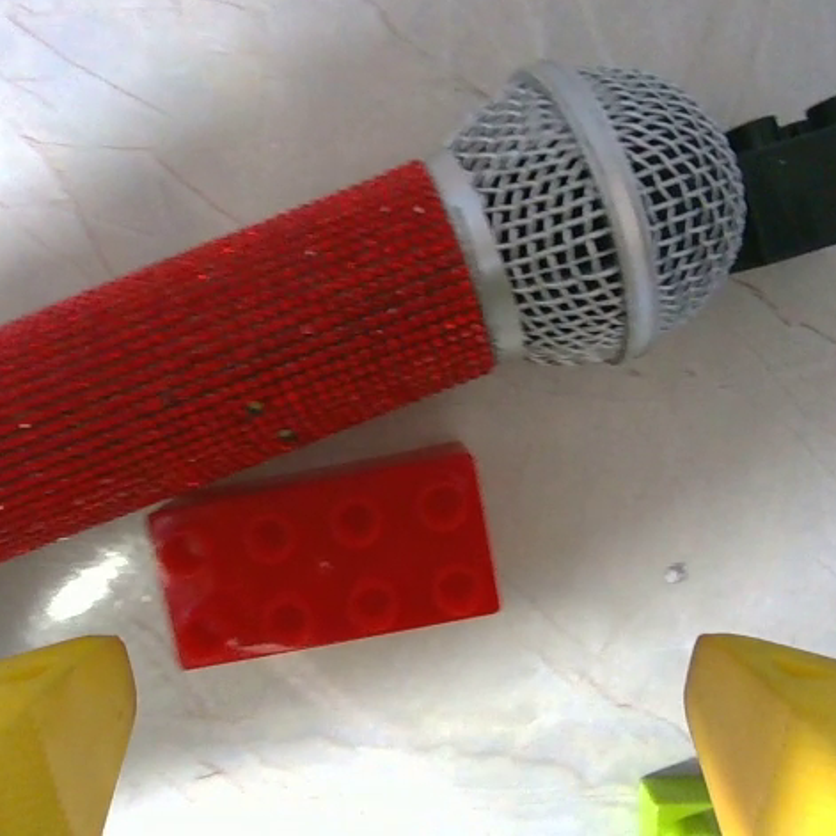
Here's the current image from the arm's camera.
Considering only up and down in the image, which one takes the gripper away from the lime green lego near x=675, y=803?
up

Which vertical direction in the image is the long red glittery microphone near x=181, y=386 from the loose red lego near x=323, y=581? Answer up or down.
up

Where is the lime green lego near x=675, y=803 relative to the long red glittery microphone near x=181, y=386 in the image, left or right?
right

Taking the long red glittery microphone near x=181, y=386 as the fixed target, in which direction, right or left, must the loose red lego near x=323, y=581 travel within the frame?
left

